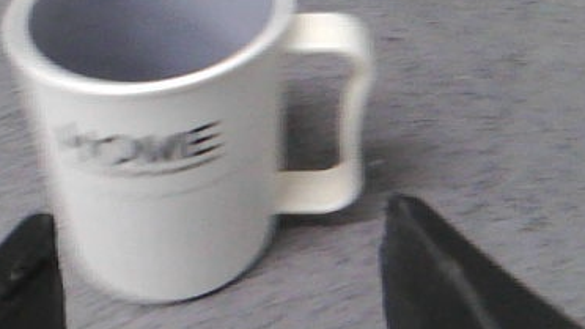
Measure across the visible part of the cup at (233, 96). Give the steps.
Actual span ≈ 10.2 cm
Edges: (41, 154), (371, 55)
Apparent span = √((371 - 41)² + (154 - 55)²) = 345 px
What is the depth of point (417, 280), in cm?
9.8
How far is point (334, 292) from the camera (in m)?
0.254
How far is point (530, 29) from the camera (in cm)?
36.3
